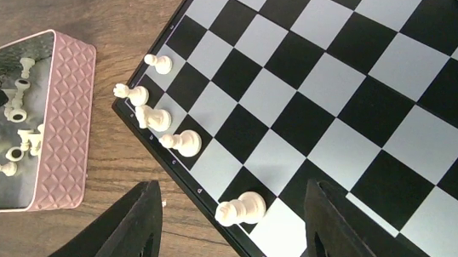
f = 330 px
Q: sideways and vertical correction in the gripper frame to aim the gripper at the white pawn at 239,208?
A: 0.5 cm right and 7.7 cm down.
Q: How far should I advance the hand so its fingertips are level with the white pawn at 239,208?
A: Approx. 7.2 cm.
